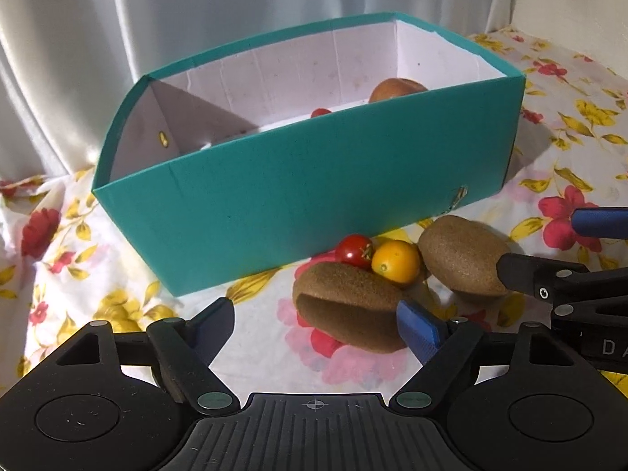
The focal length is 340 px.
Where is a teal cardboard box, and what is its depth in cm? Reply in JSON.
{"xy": [295, 203], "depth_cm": 20.1}
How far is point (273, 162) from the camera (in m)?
0.177
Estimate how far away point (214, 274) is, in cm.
22.9
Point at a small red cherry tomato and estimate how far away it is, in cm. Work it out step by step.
Location: (355, 249)
Opposite edges: (338, 244), (371, 255)
Size in the image = sqrt((371 - 338)**2 + (255 - 244)**2) = 35 px
Physical size ~ 2.3 cm
Depth = focal length * physical size / size in the image = 340 * 2.3 / 35 = 22.3 cm
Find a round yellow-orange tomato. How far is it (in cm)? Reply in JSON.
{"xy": [396, 261], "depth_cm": 20.0}
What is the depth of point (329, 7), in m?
0.418
